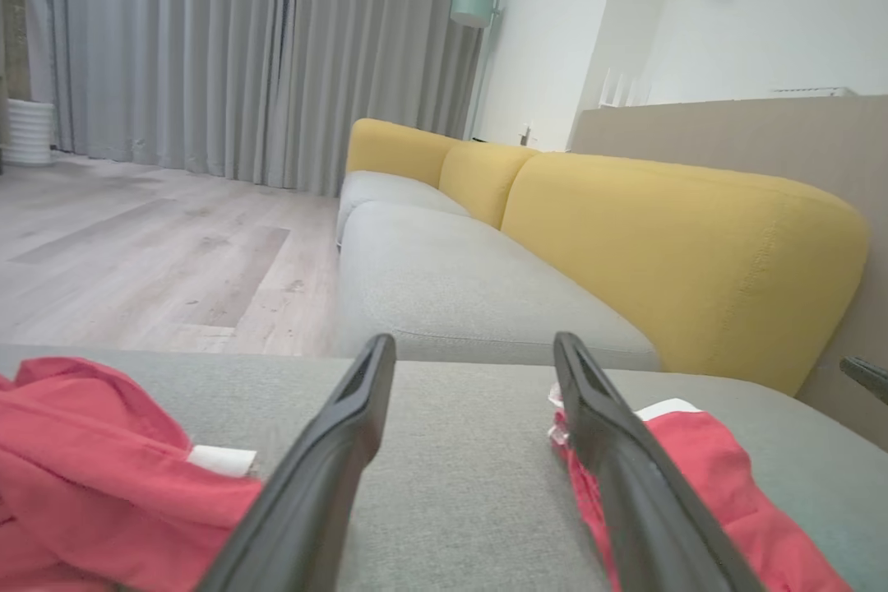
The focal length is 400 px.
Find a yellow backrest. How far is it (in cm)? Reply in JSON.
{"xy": [718, 253], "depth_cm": 71.3}
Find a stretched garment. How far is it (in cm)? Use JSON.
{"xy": [89, 511], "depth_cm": 14.9}
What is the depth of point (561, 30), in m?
1.967
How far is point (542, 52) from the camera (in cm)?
215.6
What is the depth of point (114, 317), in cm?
100.8
